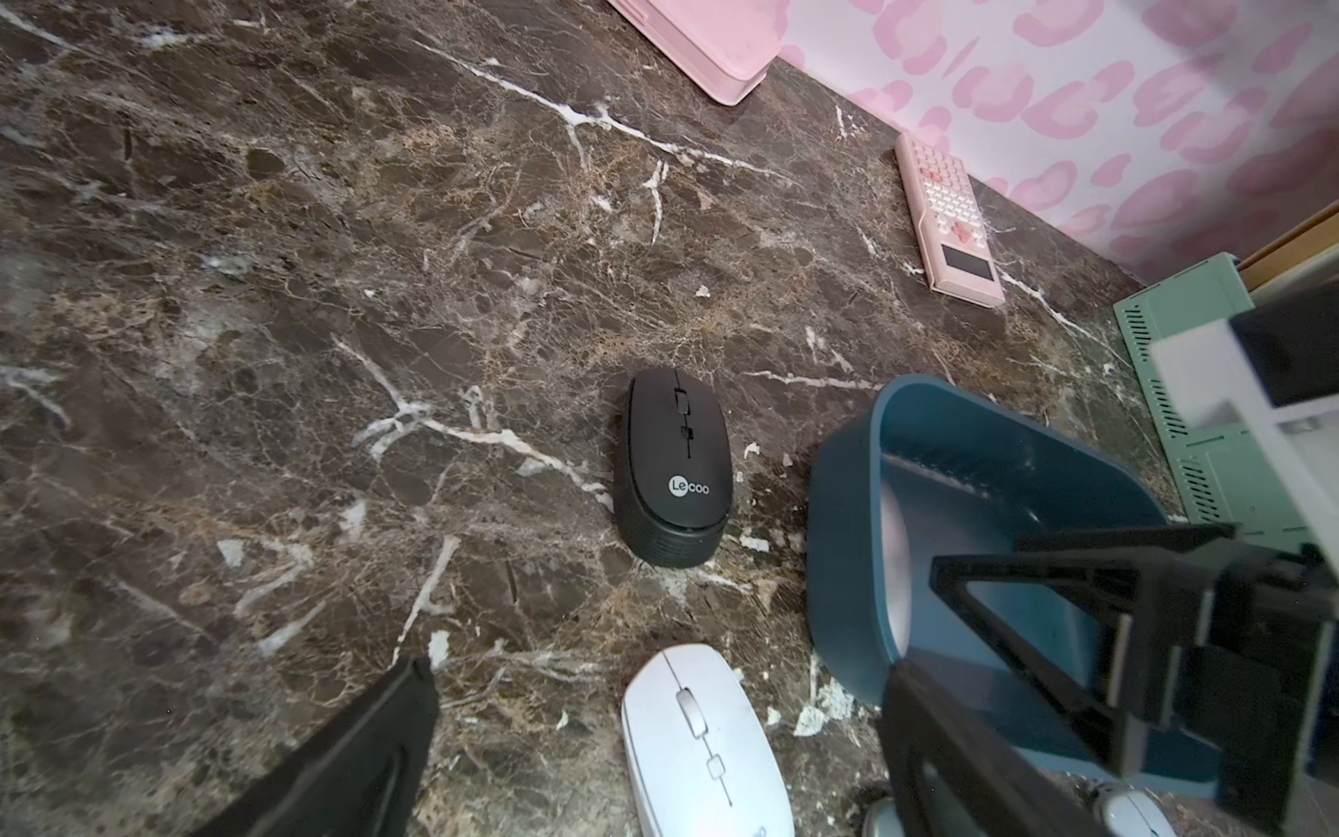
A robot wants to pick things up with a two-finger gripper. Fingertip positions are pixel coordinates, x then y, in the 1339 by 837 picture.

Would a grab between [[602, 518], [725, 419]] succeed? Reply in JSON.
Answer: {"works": true}

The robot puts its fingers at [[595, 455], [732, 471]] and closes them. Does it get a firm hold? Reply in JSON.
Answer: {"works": true}

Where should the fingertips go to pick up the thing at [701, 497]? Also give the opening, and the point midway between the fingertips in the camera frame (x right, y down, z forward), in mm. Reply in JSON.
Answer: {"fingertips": [[583, 470], [740, 466]], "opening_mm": 88, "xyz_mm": [6, 25, 242]}

